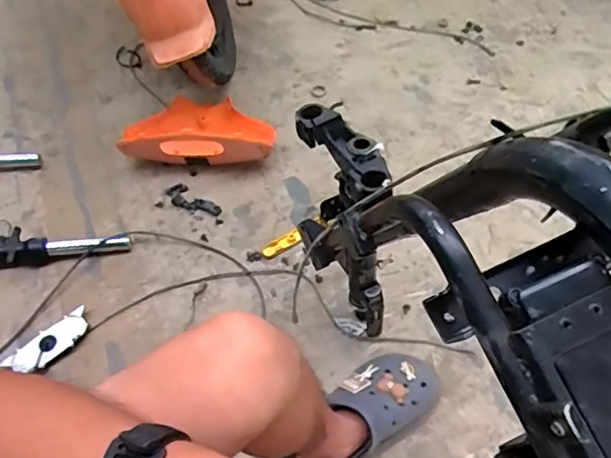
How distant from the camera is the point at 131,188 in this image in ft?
3.234

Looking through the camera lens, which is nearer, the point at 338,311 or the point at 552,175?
the point at 552,175

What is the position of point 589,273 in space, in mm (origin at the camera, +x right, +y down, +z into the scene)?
(160, 25, 308)

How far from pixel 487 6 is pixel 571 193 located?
1.147 metres

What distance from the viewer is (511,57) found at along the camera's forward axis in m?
1.220

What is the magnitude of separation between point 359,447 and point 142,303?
0.419 m

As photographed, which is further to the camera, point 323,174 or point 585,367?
point 323,174

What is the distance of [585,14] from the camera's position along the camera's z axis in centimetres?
128.6

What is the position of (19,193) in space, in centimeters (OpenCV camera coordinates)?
(-53.5, -6.7, 98.1)

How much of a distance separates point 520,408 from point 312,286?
2.076ft

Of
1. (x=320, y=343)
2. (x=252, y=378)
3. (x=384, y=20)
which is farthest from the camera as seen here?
(x=384, y=20)

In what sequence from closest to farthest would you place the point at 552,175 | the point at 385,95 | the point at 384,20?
1. the point at 552,175
2. the point at 385,95
3. the point at 384,20

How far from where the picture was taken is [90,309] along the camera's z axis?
874mm

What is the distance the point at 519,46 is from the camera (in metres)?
1.237

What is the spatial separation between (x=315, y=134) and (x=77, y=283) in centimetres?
50.0

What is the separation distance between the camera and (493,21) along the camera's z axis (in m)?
1.292

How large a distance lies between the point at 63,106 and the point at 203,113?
0.310 metres

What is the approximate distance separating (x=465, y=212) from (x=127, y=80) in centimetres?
90.8

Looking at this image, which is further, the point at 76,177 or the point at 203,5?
the point at 76,177

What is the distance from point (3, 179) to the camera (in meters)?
0.994

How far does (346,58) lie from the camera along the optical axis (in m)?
1.225

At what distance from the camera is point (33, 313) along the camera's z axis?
2.806 ft

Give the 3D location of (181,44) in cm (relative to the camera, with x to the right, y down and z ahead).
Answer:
(-20.1, -29.8, 87.1)
